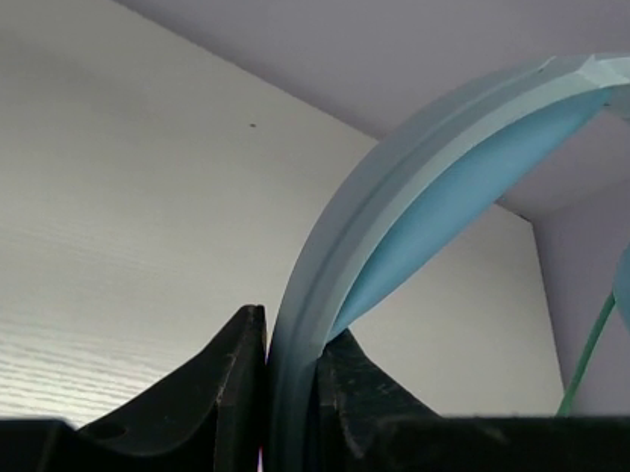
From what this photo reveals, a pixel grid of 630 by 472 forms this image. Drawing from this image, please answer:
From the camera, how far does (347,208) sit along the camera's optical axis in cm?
11.4

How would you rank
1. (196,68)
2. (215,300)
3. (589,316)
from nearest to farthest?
(215,300) → (196,68) → (589,316)

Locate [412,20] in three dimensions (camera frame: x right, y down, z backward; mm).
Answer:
(91, -202, -561)

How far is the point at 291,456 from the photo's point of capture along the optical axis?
109 millimetres

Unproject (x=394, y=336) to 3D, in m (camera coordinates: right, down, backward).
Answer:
(0.081, 0.103, -0.601)

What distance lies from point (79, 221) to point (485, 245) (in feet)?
1.773

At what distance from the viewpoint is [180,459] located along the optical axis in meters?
0.055

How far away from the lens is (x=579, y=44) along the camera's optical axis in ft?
1.943

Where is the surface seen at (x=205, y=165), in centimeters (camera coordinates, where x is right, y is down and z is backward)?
(-9.6, -6.1, -51.9)

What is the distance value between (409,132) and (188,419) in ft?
0.228

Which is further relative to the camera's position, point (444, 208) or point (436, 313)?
point (436, 313)

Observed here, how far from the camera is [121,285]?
42.5cm

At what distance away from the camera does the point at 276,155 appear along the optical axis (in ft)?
1.923

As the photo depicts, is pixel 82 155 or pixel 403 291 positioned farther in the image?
pixel 403 291

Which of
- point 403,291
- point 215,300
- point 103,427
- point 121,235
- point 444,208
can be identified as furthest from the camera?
point 403,291

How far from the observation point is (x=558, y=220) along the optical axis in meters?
0.890

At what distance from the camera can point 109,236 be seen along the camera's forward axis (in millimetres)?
433

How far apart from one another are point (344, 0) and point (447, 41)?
116mm

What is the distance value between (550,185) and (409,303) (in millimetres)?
331

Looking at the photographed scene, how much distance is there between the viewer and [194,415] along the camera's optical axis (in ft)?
0.265

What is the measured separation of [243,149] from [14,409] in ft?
0.991

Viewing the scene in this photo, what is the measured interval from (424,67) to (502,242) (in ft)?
1.033

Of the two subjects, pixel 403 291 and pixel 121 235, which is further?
pixel 403 291
